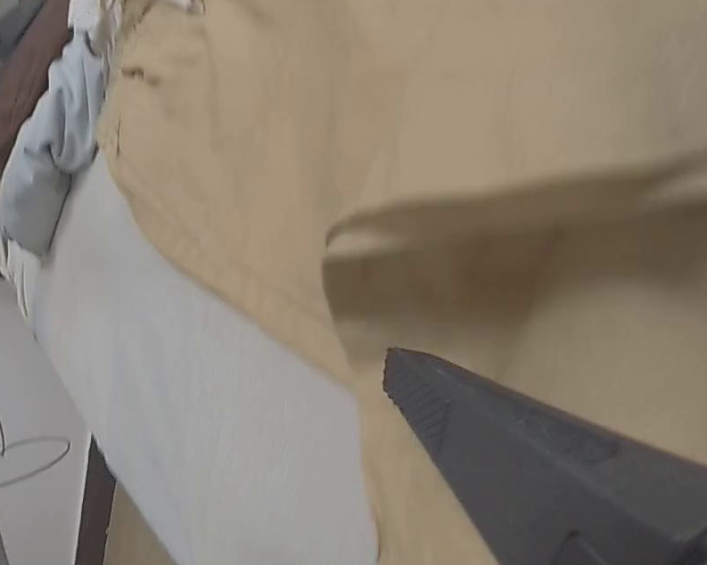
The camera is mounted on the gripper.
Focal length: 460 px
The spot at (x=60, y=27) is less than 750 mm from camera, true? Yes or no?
Yes
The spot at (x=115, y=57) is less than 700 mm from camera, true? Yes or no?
Yes
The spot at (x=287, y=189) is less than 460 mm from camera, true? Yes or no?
Yes
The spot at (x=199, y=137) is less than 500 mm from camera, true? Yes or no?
Yes
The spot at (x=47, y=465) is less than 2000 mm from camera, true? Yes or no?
Yes
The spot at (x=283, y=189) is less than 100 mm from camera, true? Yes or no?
No
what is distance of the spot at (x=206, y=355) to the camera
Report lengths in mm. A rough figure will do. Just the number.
219
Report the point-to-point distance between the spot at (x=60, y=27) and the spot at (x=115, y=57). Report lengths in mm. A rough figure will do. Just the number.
148
